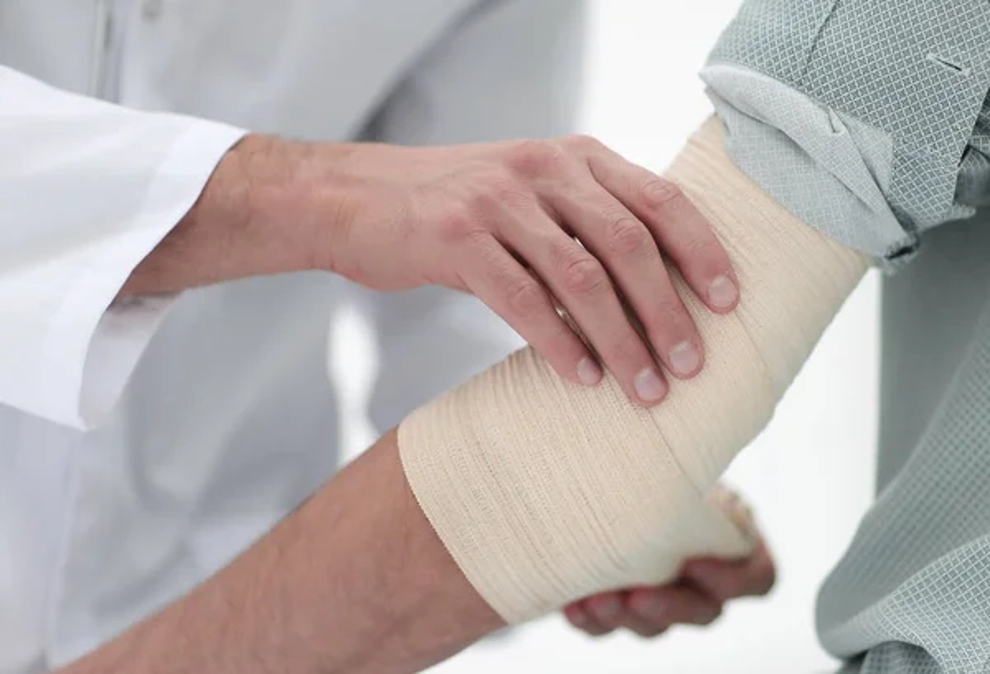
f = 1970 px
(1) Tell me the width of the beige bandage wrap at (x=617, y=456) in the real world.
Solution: Maybe 11.1 centimeters.
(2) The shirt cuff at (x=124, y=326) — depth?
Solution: Somewhere near 85.0 centimeters.
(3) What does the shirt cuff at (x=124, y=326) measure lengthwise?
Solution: It measures roughly 14.0 centimeters.
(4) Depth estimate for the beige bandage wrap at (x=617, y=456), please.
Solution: The camera is 74.5 centimeters from the beige bandage wrap at (x=617, y=456).
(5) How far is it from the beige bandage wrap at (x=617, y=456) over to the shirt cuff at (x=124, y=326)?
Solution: Estimated: 23.7 centimeters.
